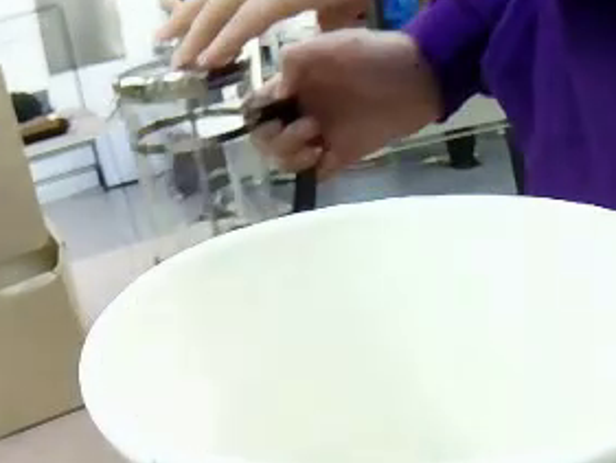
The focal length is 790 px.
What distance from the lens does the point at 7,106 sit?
1.715 ft

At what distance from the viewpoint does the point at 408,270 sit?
0.14 metres

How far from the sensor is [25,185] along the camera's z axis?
0.54m

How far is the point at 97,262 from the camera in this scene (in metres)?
0.82

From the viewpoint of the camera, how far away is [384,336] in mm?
138

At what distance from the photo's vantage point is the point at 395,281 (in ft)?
0.45

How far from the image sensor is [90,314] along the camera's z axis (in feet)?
2.21

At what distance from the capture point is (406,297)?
0.450 feet

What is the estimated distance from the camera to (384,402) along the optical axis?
0.14m
